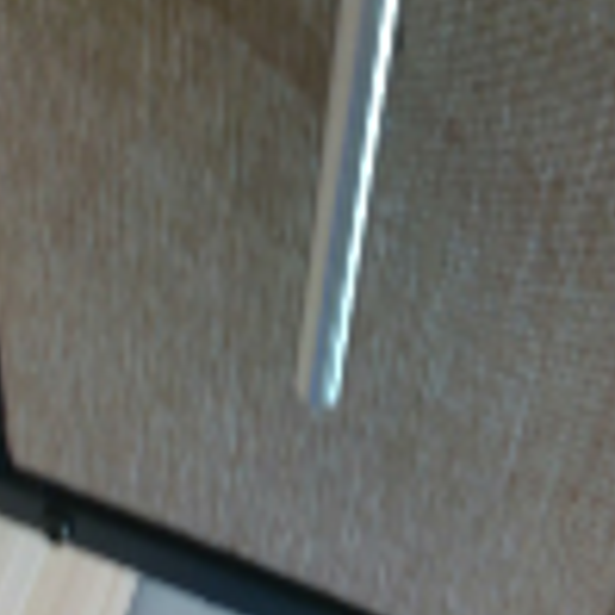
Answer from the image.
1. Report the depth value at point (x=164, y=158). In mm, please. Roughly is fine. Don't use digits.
one hundred ninety-two millimetres
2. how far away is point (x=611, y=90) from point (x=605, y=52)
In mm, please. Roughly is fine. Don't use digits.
six millimetres
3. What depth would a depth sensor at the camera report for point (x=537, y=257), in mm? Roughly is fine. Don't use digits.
one hundred eighty-one millimetres
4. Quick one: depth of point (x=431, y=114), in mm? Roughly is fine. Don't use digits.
one hundred seventy-two millimetres
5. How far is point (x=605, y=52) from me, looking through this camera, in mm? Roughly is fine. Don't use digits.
one hundred fifty-eight millimetres
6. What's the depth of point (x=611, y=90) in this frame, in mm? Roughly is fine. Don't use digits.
one hundred sixty-one millimetres
